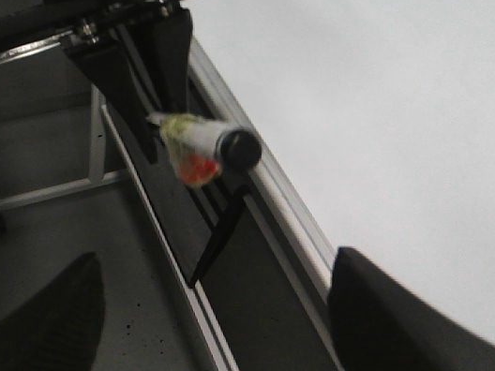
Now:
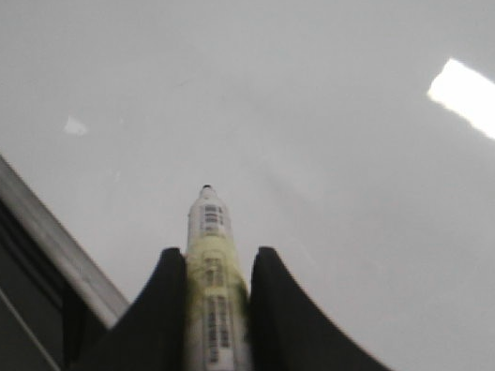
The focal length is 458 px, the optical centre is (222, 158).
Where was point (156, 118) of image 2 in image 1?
[374, 81]
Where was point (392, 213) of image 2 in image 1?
out of view
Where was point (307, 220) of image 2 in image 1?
out of view
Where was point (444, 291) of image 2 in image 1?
out of view
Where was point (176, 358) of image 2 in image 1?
on the gripper
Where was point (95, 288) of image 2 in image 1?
[288, 209]
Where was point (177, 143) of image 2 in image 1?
[390, 108]
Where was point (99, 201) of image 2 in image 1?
[306, 141]
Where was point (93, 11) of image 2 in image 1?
out of view
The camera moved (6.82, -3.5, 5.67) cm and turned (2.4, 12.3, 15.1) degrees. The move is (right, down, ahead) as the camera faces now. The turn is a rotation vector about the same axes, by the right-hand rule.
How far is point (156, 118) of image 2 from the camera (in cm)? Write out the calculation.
In image 1: (374, 81)
Lens distortion: small
With the camera's turn undone = (374, 81) rotated by (-2.4, -12.3, -15.1) degrees = (250, 81)
Shift in x = 250 - 156 = 94 px
Pixels from centre = 250 - 222 = 28 px
Depth = (focal length * move right - pixels from centre * move ahead) / shift = (458 * 6.82 - 28 * 5.67) / 94 = (3123.56 - 158.76) / 94 = 2964.8 / 94 = 31.5 cm
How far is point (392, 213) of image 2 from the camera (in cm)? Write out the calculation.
In image 1: out of view, so can't triangulate
Depth by eye ≈ 26.2 cm
